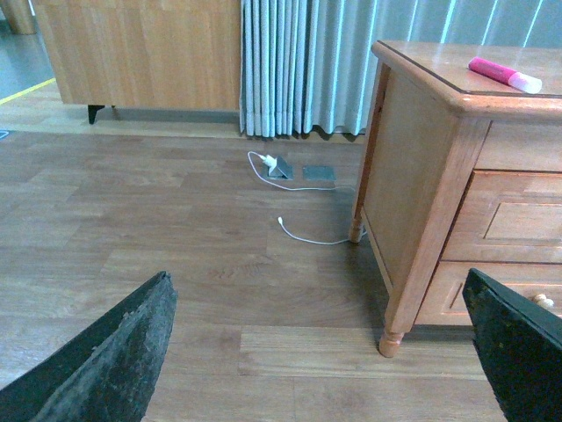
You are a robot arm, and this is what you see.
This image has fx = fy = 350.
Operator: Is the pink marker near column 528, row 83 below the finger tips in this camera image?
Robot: No.
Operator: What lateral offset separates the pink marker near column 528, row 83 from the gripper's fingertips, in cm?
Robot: Close to 26.6 centimeters to the right.
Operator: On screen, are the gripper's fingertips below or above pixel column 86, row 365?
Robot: The gripper's fingertips appear above pixel column 86, row 365 in the image.
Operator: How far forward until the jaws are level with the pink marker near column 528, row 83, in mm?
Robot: 328 millimeters.
